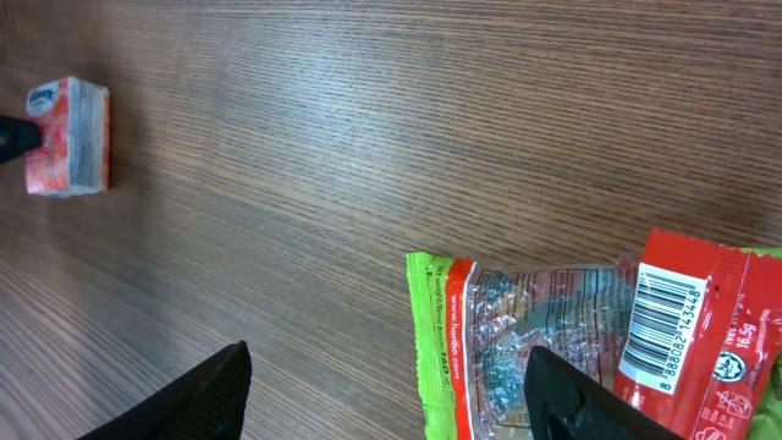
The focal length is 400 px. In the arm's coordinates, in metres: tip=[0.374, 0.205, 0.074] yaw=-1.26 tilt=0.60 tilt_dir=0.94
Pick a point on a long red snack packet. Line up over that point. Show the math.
Long red snack packet: at (701, 348)
Going straight down, the gripper lands at: (450, 316)
Offset right in the picture ≈ 0.073 m
Offset up in the picture ≈ 0.001 m
Picture right, in the arm's axes = (cos(yaw), sin(yaw)) = (cos(-1.26), sin(-1.26)) = (0.306, -0.952)
Picture up, in the arm's axes = (-sin(yaw), cos(yaw)) = (0.952, 0.306)
Move = offset right * picture right + offset up * picture up = 0.073 * (0.306, -0.952) + 0.001 * (0.952, 0.306) = (0.023, -0.069) m
New position = tip + move = (0.374, 0.205) + (0.023, -0.069) = (0.397, 0.136) m
Distance to move = sqrt(0.023^2 + (-0.069)^2) = 0.073 m
Lined up before the move (within 0.02 m)? 0.073 >= 0.02, so no
